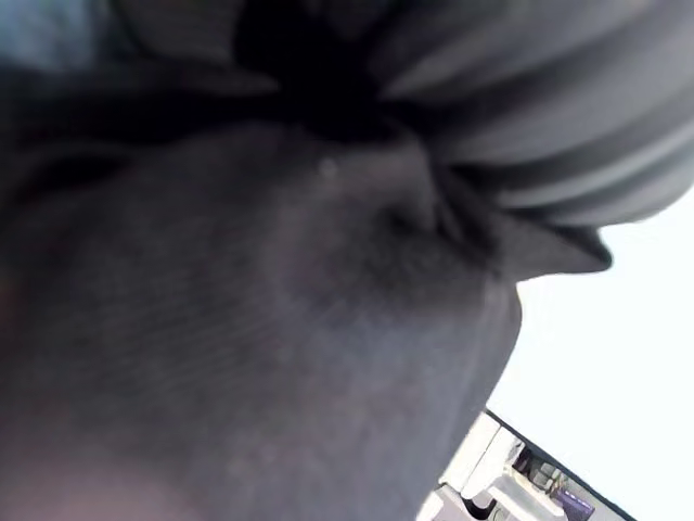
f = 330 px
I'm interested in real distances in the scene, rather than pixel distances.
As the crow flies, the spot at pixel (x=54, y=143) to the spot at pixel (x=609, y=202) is 0.10 meters.
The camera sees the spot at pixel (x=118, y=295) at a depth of 0.05 meters.
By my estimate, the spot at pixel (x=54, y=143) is 0.05 meters from the camera.
